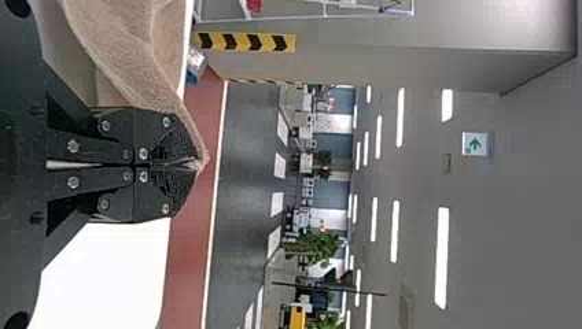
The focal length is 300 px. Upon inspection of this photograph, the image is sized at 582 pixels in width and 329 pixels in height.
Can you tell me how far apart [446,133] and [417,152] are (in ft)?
4.115

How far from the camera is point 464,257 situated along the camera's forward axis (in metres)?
3.279

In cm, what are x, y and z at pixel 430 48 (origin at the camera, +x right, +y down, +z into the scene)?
(94.2, -80.2, 206.9)

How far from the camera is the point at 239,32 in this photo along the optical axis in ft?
7.177

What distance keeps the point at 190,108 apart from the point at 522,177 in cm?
275.7

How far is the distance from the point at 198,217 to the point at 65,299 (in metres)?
2.526

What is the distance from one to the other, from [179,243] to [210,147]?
95.8 cm

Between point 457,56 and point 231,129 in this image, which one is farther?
point 231,129

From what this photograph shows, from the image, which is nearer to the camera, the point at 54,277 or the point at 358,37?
the point at 54,277

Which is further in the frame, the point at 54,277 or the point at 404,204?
the point at 404,204

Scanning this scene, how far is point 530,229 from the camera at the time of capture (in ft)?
7.459

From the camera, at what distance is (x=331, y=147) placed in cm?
1094.2

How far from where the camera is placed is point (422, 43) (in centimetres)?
206.4

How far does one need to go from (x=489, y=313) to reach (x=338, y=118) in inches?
345.83

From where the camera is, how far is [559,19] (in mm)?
1992

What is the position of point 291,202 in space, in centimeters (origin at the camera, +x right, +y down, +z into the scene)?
(-13.8, 142.0, 1087.7)

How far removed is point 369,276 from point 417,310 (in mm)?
4118

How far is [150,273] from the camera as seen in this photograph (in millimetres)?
460

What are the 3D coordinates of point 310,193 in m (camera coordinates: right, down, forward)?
(0.569, 1.135, 11.026)

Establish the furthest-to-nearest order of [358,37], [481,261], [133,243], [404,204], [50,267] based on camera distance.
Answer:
1. [404,204]
2. [481,261]
3. [358,37]
4. [133,243]
5. [50,267]

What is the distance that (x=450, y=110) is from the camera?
3914mm

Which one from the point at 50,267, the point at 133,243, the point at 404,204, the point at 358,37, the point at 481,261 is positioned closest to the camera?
the point at 50,267

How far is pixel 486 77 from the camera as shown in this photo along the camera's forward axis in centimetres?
244.1
